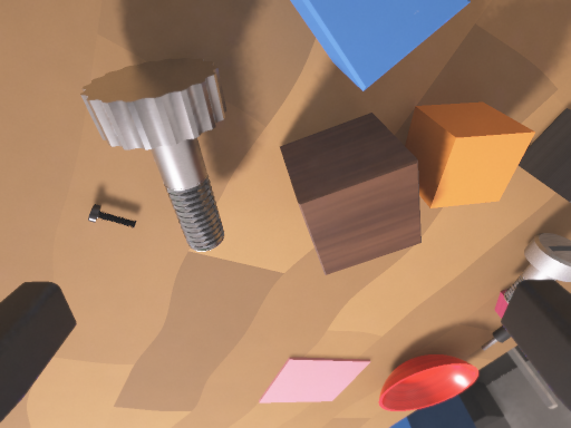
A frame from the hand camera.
1. hmm, the tile at (312, 379)... left of my hand or right?
right
2. Quick one: is the bowl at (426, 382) leftward of the tool tip? (yes/no)
No
3. Test item: indicate whether the bolt at (545, 260) is located left or right of the gripper.
I'm going with right.
4. my fingertips and the bolt at (109, 216), less than 6 centimetres apart? (yes/no)
No
5. Do I correct left or right to get aligned with the block at (465, 152)?
Looks like right.
6. Are you pointing at the cube at (356, 192) closely enough that the miss is under 4.2 centimetres? (yes/no)
Yes
